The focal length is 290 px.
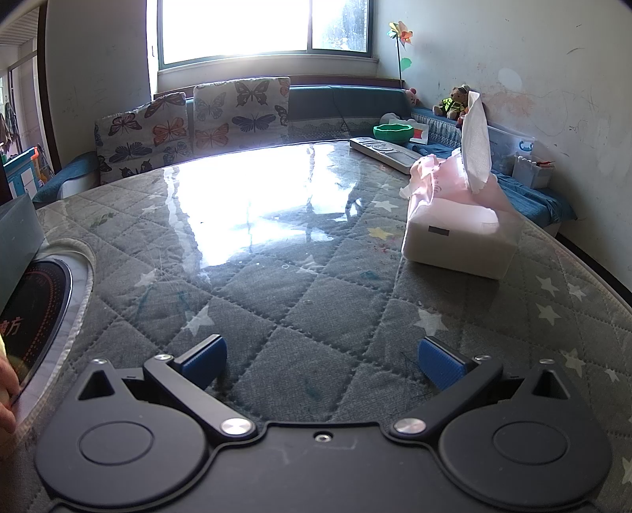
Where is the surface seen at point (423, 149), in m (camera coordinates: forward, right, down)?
(1.600, 0.633, -0.644)

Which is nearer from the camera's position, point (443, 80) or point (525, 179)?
point (525, 179)

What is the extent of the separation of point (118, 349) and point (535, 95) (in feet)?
6.683

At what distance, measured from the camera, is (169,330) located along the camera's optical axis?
164 millimetres

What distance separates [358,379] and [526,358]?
0.354 feet

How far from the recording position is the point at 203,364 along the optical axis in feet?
0.339

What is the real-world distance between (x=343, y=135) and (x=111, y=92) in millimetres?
1645

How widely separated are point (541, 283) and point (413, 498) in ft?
0.780

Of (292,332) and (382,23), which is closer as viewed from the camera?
(292,332)

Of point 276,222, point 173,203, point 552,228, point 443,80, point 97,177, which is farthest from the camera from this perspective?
point 443,80

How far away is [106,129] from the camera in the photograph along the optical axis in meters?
1.304

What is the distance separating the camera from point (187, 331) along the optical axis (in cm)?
16.4

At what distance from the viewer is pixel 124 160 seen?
1.379m

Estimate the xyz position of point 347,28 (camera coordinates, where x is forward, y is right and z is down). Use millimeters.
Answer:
(2303, 294, -2307)

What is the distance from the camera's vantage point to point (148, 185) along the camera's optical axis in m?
0.381

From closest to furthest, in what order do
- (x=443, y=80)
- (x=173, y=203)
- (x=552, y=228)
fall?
1. (x=173, y=203)
2. (x=552, y=228)
3. (x=443, y=80)

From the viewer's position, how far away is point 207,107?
152.4cm

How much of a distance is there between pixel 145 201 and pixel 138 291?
19.3cm

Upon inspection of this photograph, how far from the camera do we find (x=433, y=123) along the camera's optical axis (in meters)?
1.819

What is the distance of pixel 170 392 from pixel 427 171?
0.232 m

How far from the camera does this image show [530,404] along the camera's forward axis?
5.0 cm

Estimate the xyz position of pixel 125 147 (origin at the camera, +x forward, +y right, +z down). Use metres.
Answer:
(1.369, -1.105, -0.646)

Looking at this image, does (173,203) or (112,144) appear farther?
(112,144)
